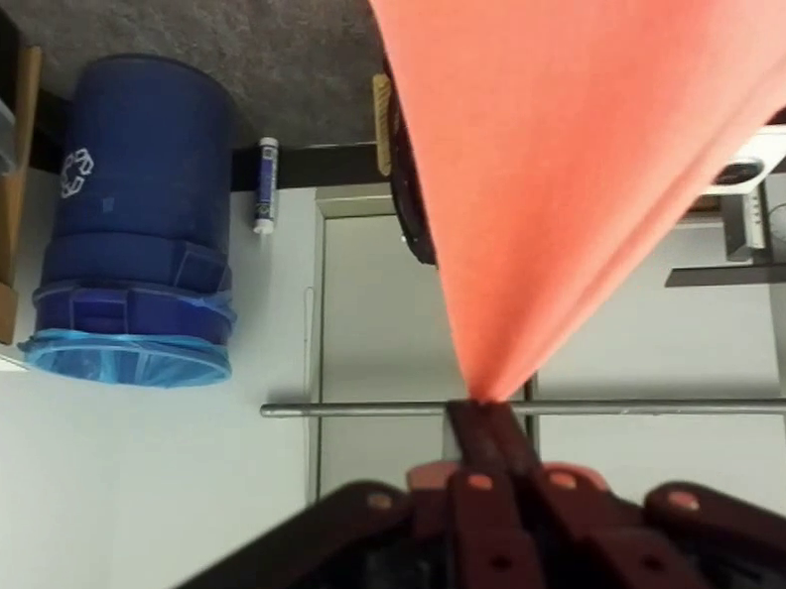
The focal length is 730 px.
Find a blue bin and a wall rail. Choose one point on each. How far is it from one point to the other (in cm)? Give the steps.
Blue bin: pixel (137, 218), depth ≈ 214.7 cm
Wall rail: pixel (693, 407), depth ≈ 218.7 cm
Offset in the image plane ≈ 175.0 cm
Depth offset = 218.7 - 214.7 = 4.0 cm
Straight-line distance = √(offset in the image plane² + depth offset²) = √(175.0² + 4.0²) = 175.0 cm
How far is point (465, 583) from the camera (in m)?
0.09
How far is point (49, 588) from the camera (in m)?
2.25
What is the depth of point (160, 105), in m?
2.26
